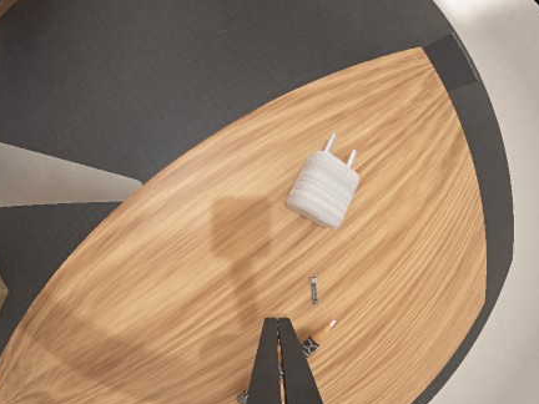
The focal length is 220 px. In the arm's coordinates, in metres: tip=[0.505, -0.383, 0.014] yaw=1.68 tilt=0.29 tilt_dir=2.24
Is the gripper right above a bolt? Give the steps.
Bolt: pixel (313, 289)
Spot straight below the gripper: (274, 315)
Gap right in the picture ≈ 0.027 m
Gap up in the picture ≈ 0.019 m
Picture right, in the arm's axes = (cos(yaw), sin(yaw)) = (cos(1.68), sin(1.68)) = (-0.109, 0.994)
Picture up, in the arm's axes = (-sin(yaw), cos(yaw)) = (-0.994, -0.109)
Move = gap right × picture right + gap up × picture up = 0.027 × (-0.109, 0.994) + 0.019 × (-0.994, -0.109) = (-0.022, 0.025) m
Target = tip + move = (0.505, -0.383) + (-0.022, 0.025) = (0.483, -0.358) m
Distance to move = √((-0.022)² + 0.025²) = 0.033 m
Lined up (within 0.02 m)? 0.033 ≥ 0.02, so no
